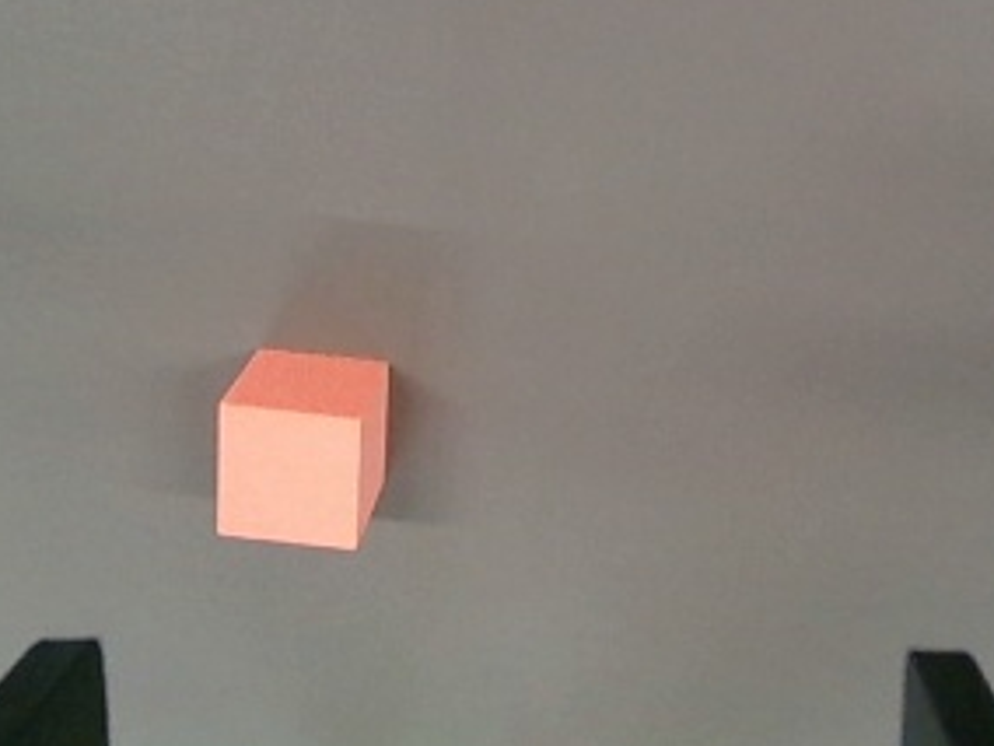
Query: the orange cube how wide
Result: 0.069 m
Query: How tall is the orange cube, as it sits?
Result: 0.058 m
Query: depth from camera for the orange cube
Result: 0.565 m
